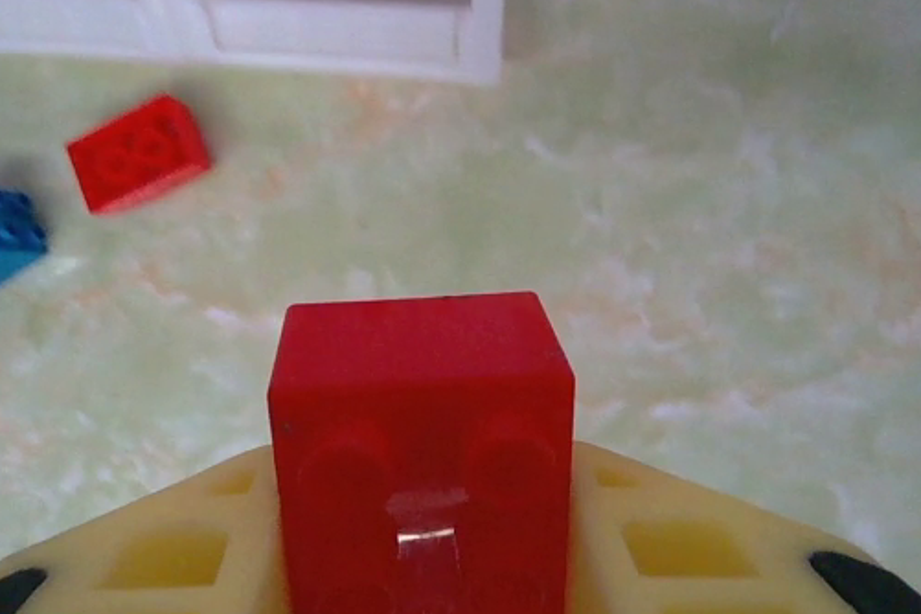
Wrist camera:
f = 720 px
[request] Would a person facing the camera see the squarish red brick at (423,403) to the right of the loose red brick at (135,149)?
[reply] No
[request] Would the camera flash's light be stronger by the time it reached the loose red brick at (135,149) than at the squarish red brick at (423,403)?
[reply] No
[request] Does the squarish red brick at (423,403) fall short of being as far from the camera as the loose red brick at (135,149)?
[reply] Yes
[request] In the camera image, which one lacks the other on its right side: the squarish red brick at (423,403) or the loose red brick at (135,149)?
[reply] The squarish red brick
